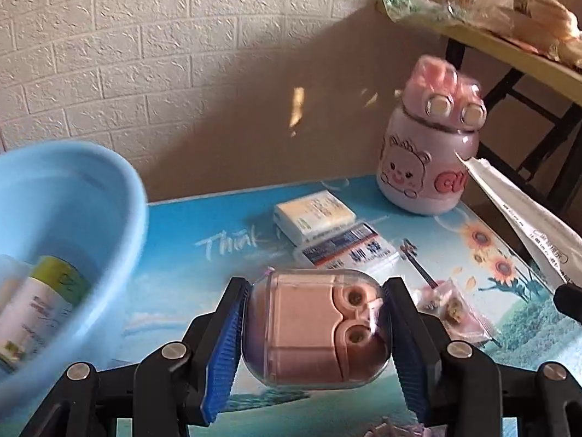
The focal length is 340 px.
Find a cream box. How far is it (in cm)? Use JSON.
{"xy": [315, 214], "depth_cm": 30.7}
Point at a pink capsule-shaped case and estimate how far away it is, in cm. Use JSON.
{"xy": [315, 329], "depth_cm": 9.5}
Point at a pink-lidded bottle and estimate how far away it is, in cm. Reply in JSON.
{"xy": [427, 151], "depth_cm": 31.2}
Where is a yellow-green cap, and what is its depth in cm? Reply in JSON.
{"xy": [60, 279], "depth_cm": 17.9}
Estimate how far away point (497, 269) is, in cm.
30.1
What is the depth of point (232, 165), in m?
0.793
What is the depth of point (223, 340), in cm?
8.4
